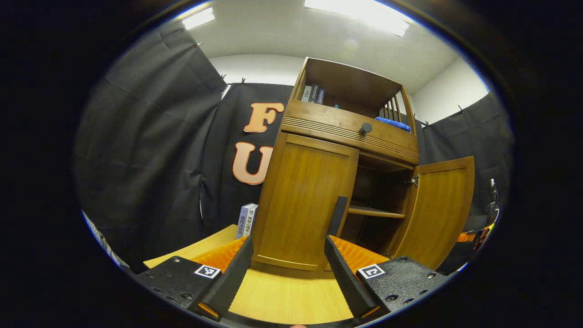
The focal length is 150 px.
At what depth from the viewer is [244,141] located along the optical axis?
1.01 m

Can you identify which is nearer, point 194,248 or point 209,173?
point 194,248

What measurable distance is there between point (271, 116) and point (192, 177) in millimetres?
760

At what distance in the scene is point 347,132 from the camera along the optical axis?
1.519 feet

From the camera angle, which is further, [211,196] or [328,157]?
[211,196]

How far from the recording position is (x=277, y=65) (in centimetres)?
140.8

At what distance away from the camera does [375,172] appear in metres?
0.79

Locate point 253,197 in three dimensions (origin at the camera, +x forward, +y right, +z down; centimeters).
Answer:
(99.1, -26.3, 25.2)

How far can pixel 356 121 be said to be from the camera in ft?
1.54

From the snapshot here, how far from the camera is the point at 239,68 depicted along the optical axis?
147.2 centimetres

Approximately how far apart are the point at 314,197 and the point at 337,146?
200 mm

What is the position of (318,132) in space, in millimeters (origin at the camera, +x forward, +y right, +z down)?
(467, 93, -128)

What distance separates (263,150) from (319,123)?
0.59 metres

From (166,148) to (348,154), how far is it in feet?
3.10

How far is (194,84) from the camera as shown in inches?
28.05

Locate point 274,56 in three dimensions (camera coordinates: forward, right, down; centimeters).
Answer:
(163.1, -24.2, -194.0)

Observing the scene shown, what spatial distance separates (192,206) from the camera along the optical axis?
84.1 cm

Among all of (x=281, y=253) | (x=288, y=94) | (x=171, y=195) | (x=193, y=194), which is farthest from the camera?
(x=288, y=94)

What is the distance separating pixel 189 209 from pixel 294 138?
36.32 inches

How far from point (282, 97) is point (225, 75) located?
0.71m

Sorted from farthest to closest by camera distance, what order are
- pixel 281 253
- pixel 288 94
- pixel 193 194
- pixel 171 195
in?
pixel 288 94, pixel 193 194, pixel 171 195, pixel 281 253

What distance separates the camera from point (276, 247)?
0.42 meters

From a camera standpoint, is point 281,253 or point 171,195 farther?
point 171,195
